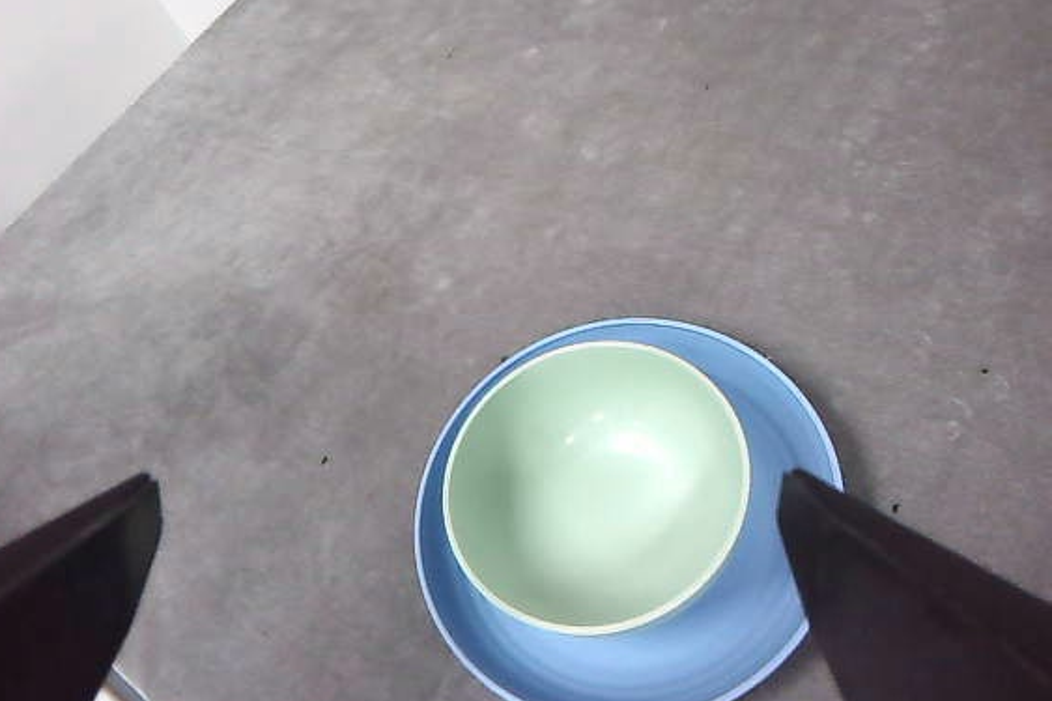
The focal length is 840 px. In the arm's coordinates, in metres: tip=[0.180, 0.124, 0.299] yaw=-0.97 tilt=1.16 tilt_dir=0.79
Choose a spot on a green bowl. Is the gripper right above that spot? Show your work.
Green bowl: at (597, 485)
Going straight down, the gripper lands: below the picture
Error right in the picture ≈ -0.043 m
Error up in the picture ≈ 0.157 m
Picture right, in the arm's axes = (cos(yaw), sin(yaw)) = (cos(-0.97), sin(-0.97)) = (0.565, -0.825)
Picture up, in the arm's axes = (-sin(yaw), cos(yaw)) = (0.825, 0.565)
Move = error right * picture right + error up * picture up = -0.043 * (0.565, -0.825) + 0.157 * (0.825, 0.565) = (0.105, 0.124) m
Goal = tip + move = (0.180, 0.124) + (0.105, 0.124) = (0.285, 0.248) m
Distance to move = sqrt(0.105^2 + 0.124^2) = 0.162 m
Lined up (within 0.02 m)? 0.162 >= 0.02, so no
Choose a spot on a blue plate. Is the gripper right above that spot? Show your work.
Blue plate: at (668, 672)
Going straight down, the gripper lands: below the picture
Error right in the picture ≈ -0.023 m
Error up in the picture ≈ 0.067 m
Picture right, in the arm's axes = (cos(yaw), sin(yaw)) = (cos(-0.97), sin(-0.97)) = (0.565, -0.825)
Picture up, in the arm's axes = (-sin(yaw), cos(yaw)) = (0.825, 0.565)
Move = error right * picture right + error up * picture up = -0.023 * (0.565, -0.825) + 0.067 * (0.825, 0.565) = (0.042, 0.057) m
Goal = tip + move = (0.180, 0.124) + (0.042, 0.057) = (0.222, 0.181) m
Distance to move = sqrt(0.042^2 + 0.057^2) = 0.071 m
Lined up (within 0.02 m)? 0.071 >= 0.02, so no
